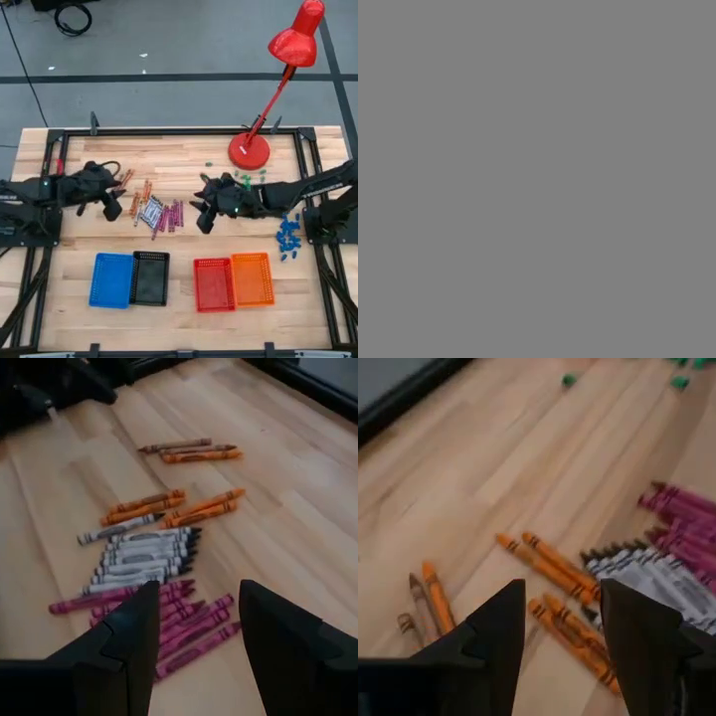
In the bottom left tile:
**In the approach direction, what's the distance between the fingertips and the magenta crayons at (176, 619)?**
4.8 inches

